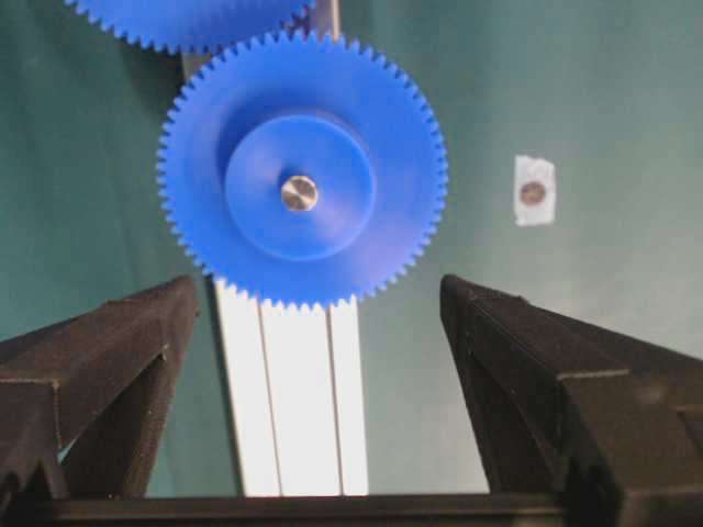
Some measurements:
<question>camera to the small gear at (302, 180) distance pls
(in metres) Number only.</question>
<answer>0.231</answer>
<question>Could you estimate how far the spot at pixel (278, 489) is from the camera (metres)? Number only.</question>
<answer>0.360</answer>
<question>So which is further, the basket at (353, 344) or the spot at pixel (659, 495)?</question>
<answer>Basket not visible.</answer>
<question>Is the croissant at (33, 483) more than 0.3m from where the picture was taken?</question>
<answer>Not visible.</answer>
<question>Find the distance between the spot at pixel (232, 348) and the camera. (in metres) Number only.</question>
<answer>0.321</answer>
